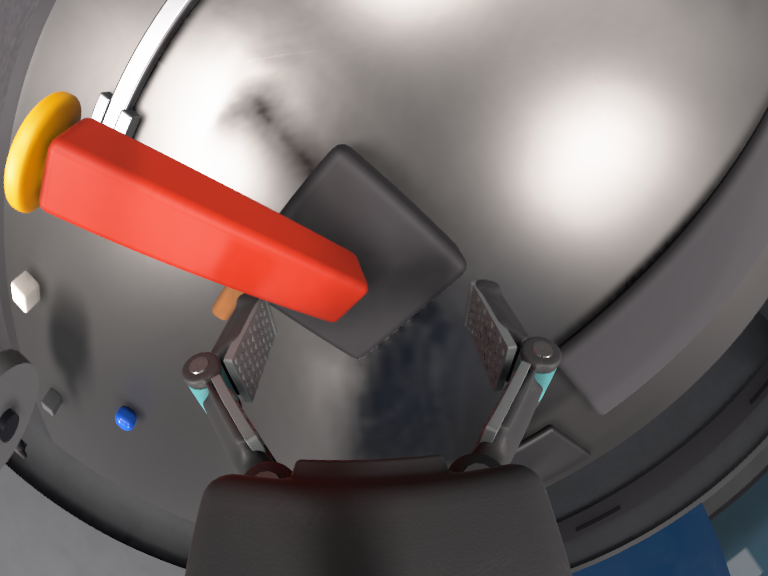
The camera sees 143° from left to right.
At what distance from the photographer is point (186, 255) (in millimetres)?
84

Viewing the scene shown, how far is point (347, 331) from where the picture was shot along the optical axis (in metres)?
0.169

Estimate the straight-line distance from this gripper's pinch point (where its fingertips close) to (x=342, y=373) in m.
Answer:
0.110

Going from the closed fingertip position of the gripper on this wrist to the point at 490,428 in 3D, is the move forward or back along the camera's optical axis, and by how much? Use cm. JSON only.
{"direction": "back", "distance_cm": 6.5}

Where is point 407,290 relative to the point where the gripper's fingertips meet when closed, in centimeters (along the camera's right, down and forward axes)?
(1.9, -0.9, 2.1)

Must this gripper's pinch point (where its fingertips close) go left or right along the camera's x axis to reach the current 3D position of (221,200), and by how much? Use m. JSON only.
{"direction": "left", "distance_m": 0.046}

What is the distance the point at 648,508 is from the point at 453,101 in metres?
2.855

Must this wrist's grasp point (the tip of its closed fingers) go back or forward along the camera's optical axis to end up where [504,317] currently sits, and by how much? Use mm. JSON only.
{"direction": "back", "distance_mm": 28}

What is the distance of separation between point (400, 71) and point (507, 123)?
6.1 cm

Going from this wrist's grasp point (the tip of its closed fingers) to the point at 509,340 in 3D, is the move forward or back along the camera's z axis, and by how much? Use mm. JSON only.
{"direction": "back", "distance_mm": 37}

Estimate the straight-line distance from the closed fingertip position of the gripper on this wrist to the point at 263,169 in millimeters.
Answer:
92

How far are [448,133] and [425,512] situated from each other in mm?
154

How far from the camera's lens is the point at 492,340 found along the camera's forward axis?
110 millimetres

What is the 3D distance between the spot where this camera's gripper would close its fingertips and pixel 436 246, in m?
0.044

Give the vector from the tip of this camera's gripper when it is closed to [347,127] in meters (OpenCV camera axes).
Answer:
(-0.011, -0.089, 0.001)

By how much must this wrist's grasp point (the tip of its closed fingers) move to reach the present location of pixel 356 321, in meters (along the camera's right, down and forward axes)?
(-0.008, 0.008, 0.030)

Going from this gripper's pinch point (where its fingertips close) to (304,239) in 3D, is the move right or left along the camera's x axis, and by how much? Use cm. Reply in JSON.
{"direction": "left", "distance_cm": 2.3}

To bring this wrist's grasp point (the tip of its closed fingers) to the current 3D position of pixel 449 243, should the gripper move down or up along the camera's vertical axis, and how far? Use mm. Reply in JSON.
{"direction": "up", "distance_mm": 32}

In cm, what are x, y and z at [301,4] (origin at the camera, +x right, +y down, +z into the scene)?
(-4.0, -13.6, 9.9)

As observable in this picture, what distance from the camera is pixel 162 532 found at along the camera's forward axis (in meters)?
2.144
